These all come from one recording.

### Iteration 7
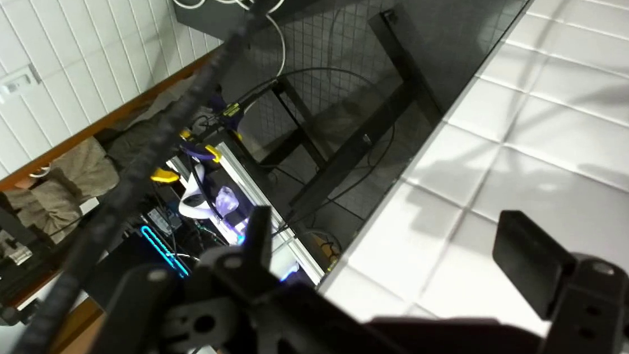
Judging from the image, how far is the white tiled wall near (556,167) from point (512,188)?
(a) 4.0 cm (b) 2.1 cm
a

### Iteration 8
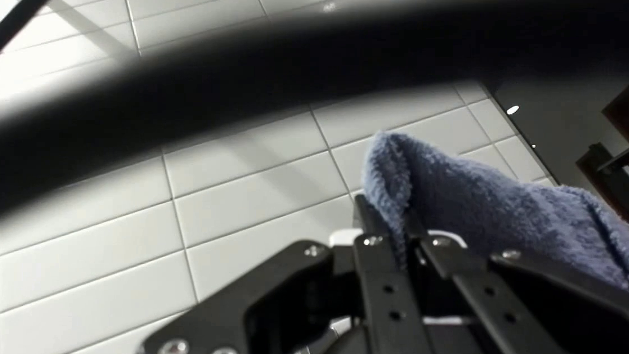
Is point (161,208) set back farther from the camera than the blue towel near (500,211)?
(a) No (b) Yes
b
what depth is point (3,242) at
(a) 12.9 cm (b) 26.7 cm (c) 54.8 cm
c
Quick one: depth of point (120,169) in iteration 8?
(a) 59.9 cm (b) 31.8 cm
a
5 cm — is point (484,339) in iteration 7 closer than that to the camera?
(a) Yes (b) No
b
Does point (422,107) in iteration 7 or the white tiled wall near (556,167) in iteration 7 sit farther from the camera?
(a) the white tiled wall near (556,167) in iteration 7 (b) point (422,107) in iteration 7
b
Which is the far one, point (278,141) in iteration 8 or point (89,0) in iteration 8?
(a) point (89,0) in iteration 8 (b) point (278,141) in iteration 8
a
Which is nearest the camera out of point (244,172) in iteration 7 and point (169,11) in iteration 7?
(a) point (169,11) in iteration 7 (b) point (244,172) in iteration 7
b
